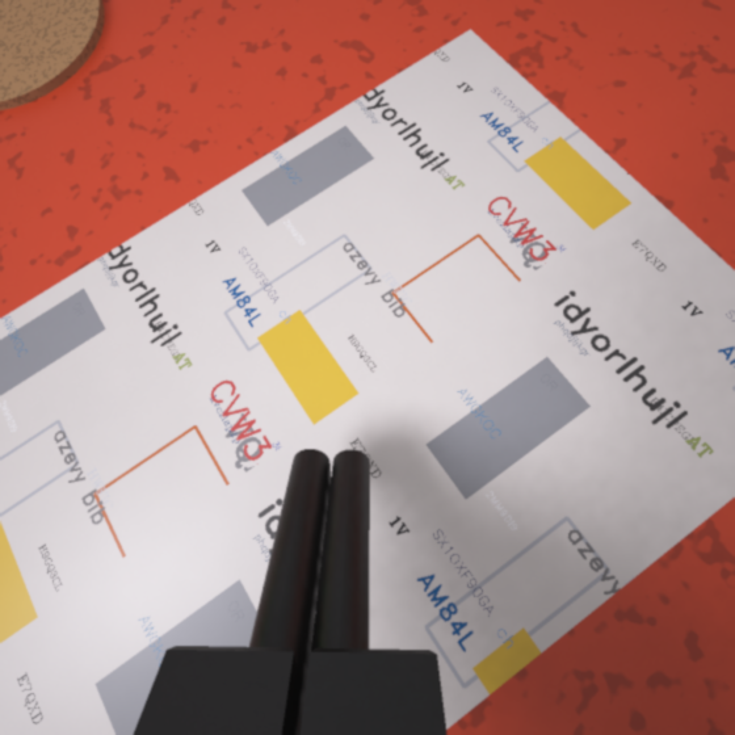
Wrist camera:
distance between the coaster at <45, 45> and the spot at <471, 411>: 268mm.
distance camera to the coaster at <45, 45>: 191mm.
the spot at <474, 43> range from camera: 178mm.
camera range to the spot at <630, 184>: 155mm.
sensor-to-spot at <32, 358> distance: 154mm.
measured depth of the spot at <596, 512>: 127mm.
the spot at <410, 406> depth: 139mm.
